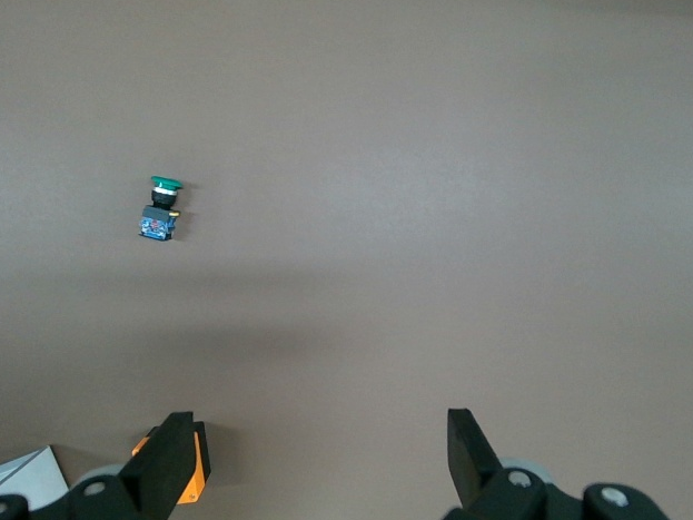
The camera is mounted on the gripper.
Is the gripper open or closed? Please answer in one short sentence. The gripper is open.
Estimate the distance between the camera and the spot at (x=161, y=209). 54.7 cm
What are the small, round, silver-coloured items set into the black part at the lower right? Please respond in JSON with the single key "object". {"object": "screws"}
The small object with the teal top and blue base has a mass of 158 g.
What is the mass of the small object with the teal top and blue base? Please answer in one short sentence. The object has a mass of 158 g.
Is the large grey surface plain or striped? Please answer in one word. Plain
